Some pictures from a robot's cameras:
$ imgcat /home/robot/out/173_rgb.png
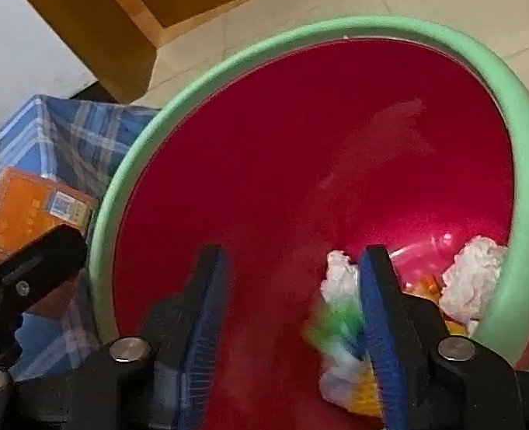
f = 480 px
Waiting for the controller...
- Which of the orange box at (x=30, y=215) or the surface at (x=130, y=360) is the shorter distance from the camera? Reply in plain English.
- The surface at (x=130, y=360).
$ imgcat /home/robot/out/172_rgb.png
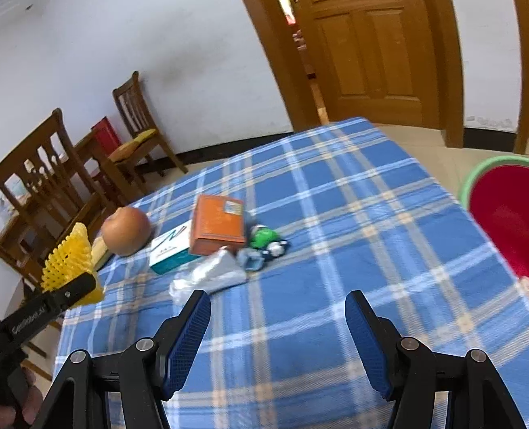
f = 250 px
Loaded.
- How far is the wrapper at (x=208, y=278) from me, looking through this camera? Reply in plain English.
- 8.3 in or so.
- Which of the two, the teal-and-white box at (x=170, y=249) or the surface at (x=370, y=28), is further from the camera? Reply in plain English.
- I think the surface at (x=370, y=28).
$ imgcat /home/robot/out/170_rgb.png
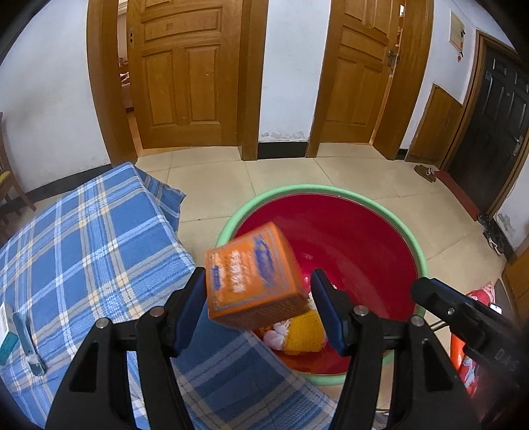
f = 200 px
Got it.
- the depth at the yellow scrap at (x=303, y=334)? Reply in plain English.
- 11.7 in from the camera.
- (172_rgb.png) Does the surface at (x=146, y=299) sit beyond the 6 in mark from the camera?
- yes
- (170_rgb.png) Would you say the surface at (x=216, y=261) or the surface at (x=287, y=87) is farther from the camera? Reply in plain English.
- It's the surface at (x=287, y=87).
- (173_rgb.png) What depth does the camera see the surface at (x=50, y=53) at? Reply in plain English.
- About 53.2 in from the camera.
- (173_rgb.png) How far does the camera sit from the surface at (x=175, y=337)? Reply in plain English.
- Around 3.4 in.
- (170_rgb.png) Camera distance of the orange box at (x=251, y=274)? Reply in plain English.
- Estimated at 3.9 in.
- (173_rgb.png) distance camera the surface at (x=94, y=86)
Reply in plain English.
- I'd estimate 57.9 in.
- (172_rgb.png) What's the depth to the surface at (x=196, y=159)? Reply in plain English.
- Somewhere near 76.0 in.
